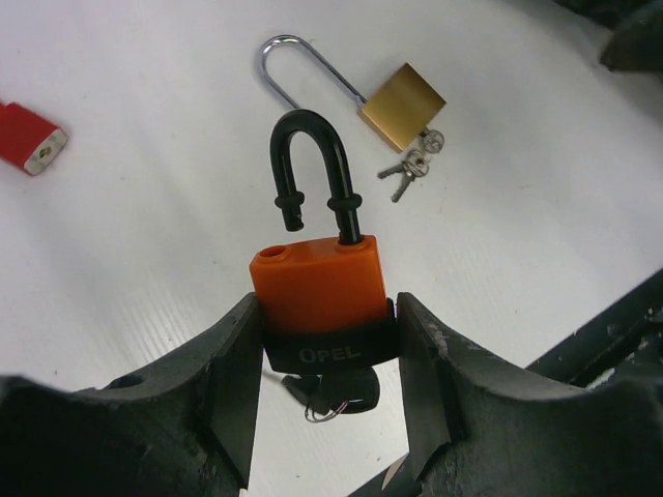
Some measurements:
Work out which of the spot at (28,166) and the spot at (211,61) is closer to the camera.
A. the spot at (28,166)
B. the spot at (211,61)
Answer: A
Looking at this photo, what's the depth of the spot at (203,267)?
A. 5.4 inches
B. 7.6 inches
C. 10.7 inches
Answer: C
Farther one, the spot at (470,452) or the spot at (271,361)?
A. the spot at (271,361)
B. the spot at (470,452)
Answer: A
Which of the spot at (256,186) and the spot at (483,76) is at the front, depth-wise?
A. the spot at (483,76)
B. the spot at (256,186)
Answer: B
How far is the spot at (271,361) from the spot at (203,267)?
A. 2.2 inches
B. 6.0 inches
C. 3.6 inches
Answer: B
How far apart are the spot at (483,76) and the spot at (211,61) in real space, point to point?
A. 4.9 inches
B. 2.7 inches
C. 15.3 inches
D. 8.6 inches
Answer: D
